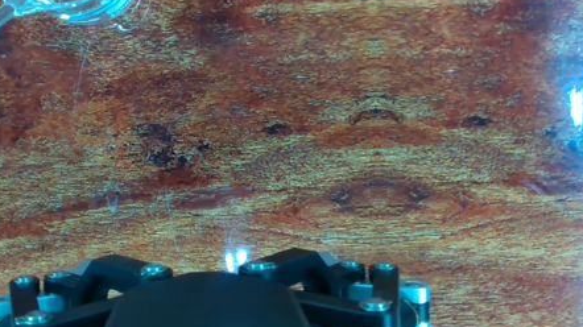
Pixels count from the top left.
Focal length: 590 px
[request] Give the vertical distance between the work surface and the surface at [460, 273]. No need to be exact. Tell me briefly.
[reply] Relative to the work surface, the height of the surface at [460, 273] is 0.00 m.
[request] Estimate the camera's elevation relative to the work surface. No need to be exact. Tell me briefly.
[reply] The camera is 0.45 m above the work surface.
